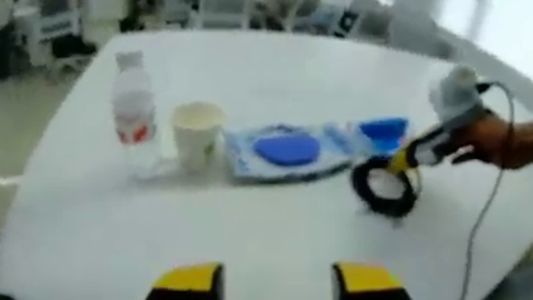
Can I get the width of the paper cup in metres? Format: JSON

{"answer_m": 0.053}

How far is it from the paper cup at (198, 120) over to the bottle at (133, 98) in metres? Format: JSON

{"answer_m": 0.095}

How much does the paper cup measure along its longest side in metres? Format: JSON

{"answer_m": 0.096}

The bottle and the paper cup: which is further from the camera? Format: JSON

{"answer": "paper cup"}

